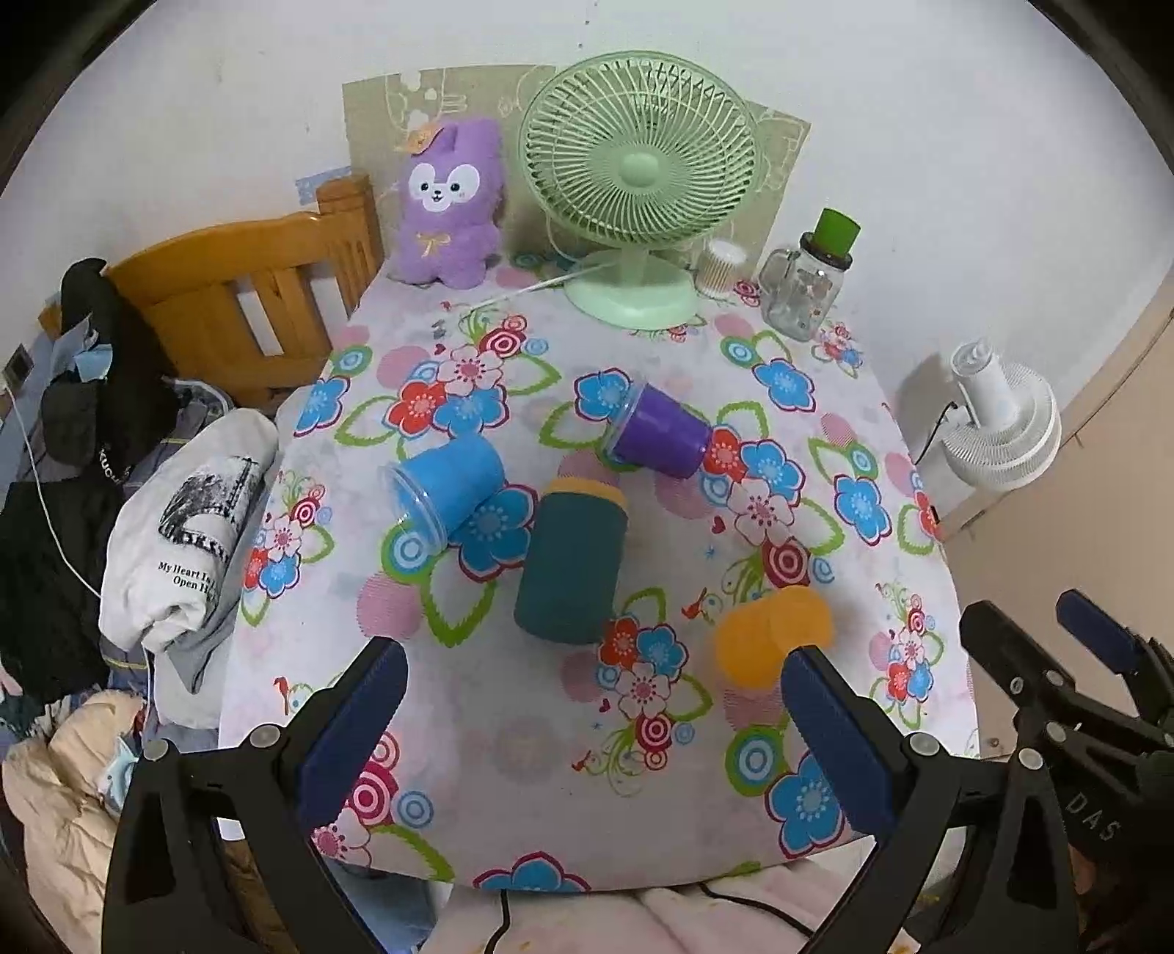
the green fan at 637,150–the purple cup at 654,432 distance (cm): 24.8
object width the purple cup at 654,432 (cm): 8.1
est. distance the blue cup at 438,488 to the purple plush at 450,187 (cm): 38.5
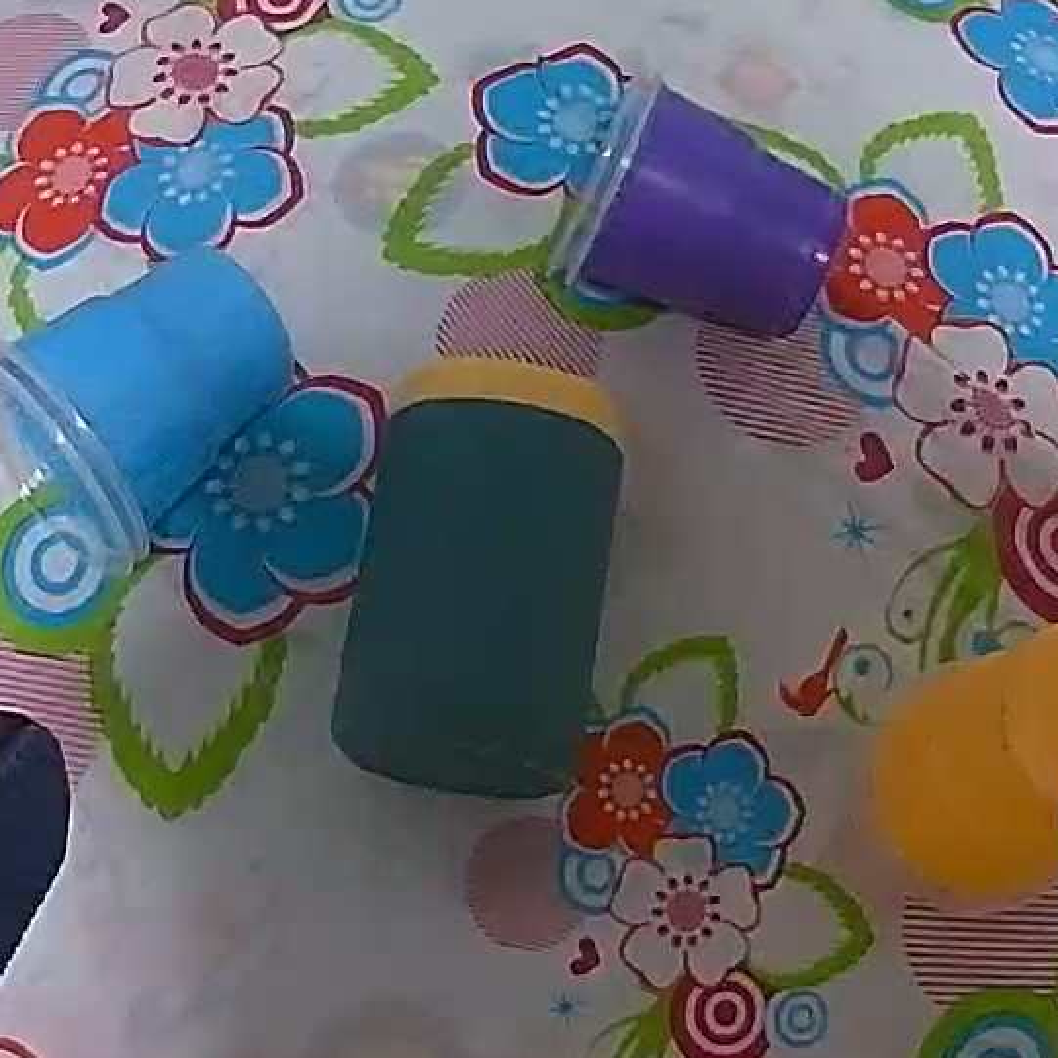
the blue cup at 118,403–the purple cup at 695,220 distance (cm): 17.7
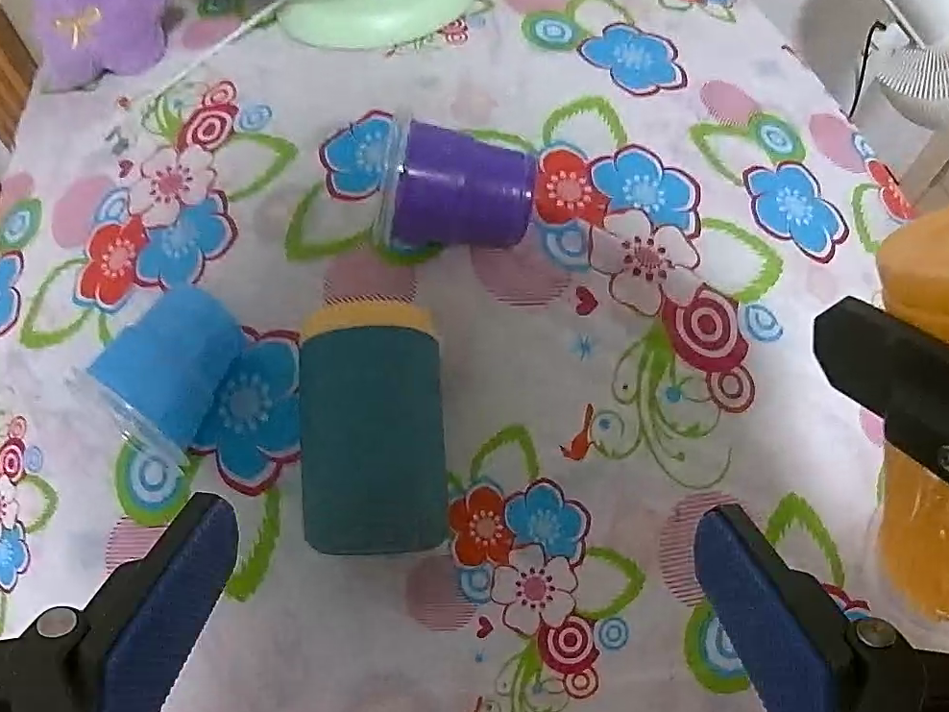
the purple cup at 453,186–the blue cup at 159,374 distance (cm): 17.3
